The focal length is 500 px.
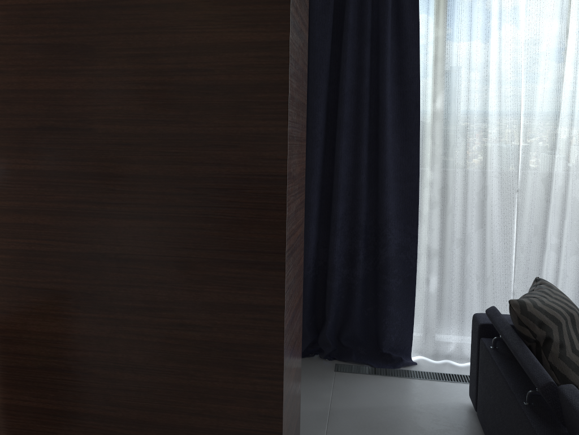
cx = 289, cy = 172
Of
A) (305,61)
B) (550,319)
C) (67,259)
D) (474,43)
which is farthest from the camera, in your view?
(474,43)

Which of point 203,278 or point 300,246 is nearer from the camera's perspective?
point 203,278

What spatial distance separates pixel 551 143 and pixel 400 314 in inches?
54.9

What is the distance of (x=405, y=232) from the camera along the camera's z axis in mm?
3153

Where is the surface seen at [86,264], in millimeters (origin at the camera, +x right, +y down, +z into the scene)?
(-692, 311, 1700)

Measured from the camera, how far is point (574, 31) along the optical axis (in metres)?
2.99

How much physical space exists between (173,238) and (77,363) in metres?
0.57

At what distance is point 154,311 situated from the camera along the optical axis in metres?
1.67

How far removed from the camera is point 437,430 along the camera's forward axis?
2.45 m

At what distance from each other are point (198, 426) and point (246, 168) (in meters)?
0.88

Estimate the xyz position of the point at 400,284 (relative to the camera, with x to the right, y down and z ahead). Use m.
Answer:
(0.70, 0.70, 3.17)

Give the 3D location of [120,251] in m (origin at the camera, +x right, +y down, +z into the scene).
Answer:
(-0.57, 0.26, 1.68)

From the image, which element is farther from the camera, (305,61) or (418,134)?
(418,134)

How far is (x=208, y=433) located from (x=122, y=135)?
1028mm

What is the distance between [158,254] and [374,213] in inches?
72.4

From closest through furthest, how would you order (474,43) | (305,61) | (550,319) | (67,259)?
(67,259)
(305,61)
(550,319)
(474,43)

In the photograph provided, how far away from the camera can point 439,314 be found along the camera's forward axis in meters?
3.19

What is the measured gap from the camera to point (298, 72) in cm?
175

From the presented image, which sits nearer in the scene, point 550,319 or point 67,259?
point 67,259

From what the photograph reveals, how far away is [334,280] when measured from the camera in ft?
10.4

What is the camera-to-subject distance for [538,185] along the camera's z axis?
3.08 m

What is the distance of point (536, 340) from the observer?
2.07 metres

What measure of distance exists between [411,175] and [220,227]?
1.81 metres
